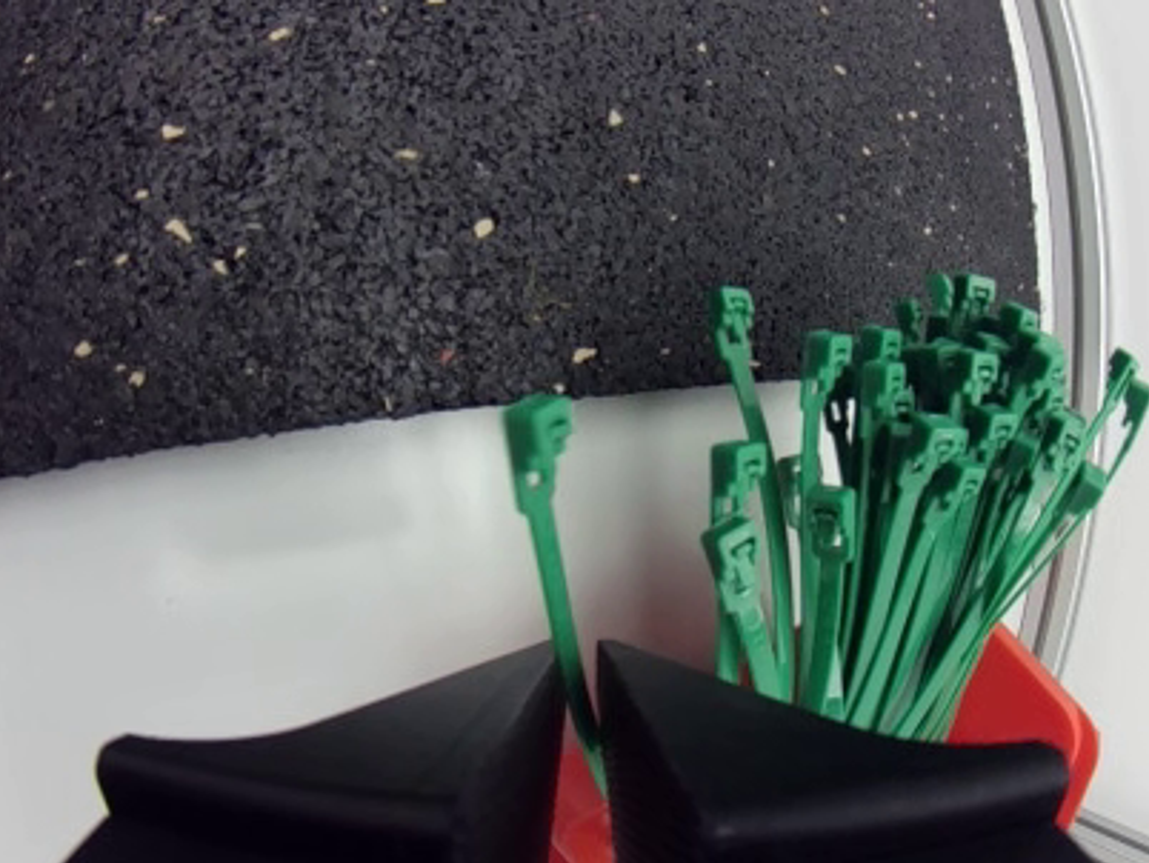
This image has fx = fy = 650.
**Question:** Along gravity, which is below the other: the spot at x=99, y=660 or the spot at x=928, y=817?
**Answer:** the spot at x=99, y=660

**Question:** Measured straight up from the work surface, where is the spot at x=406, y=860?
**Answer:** roughly 0.110 m

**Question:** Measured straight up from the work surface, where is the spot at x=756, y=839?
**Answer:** roughly 0.121 m

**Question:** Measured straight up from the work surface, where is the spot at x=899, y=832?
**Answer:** roughly 0.126 m

